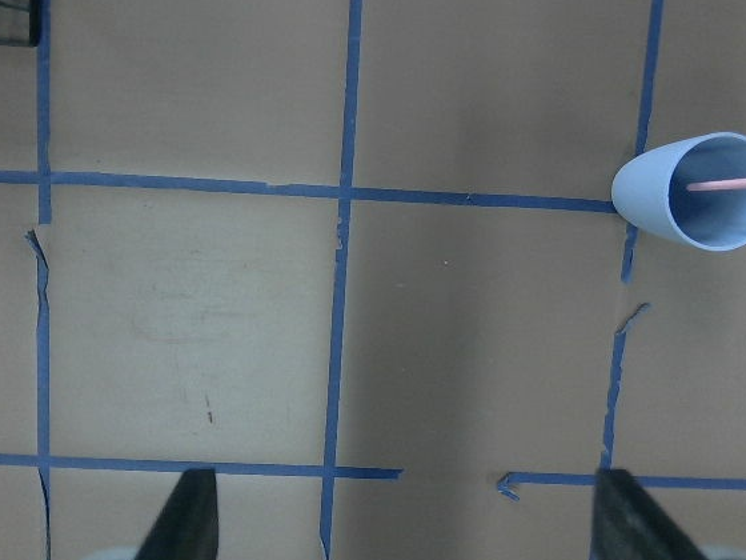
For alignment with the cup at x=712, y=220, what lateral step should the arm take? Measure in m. Just about 0.254 m right.
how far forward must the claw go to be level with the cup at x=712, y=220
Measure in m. Still 0.312 m.
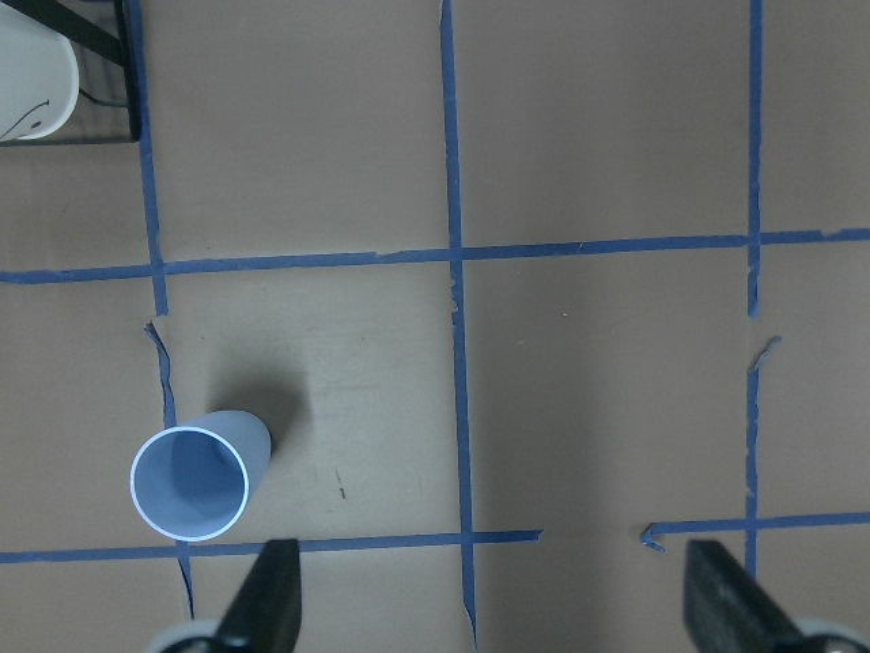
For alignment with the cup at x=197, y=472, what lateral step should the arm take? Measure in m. Just about 0.206 m left.
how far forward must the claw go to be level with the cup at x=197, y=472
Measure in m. Still 0.331 m.
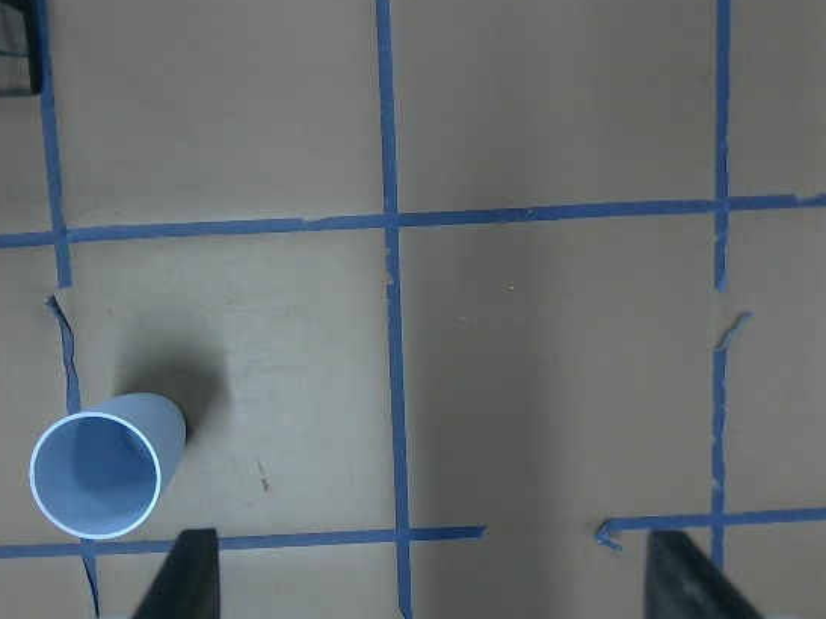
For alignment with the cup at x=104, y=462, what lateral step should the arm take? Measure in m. Just about 0.207 m left.
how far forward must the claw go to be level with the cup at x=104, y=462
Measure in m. Still 0.331 m.
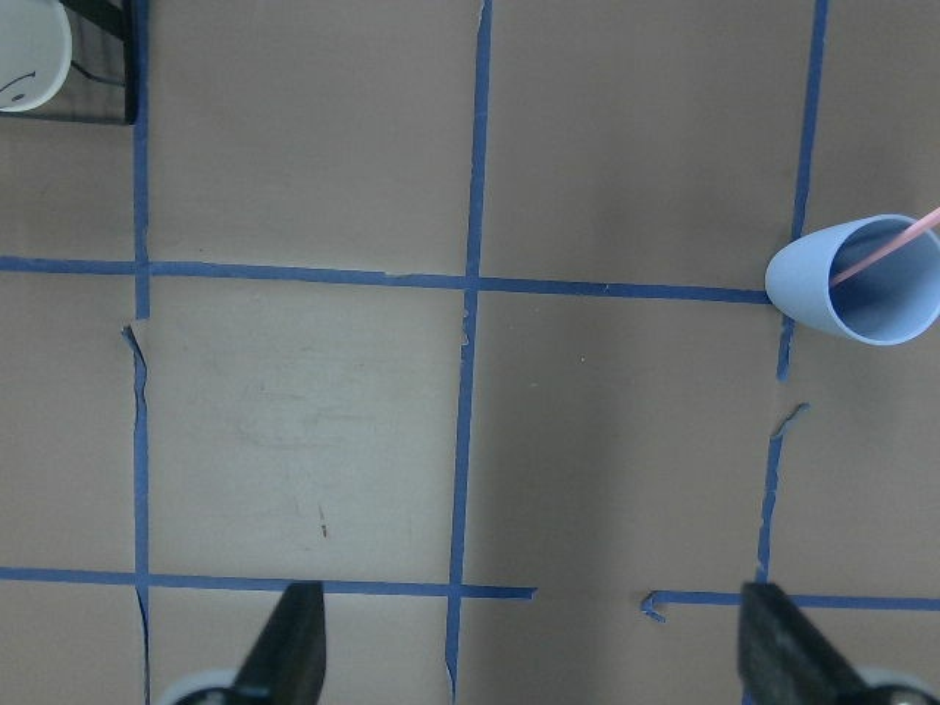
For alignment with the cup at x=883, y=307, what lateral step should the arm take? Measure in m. Just about 0.262 m right.
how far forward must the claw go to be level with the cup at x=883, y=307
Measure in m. Still 0.309 m.
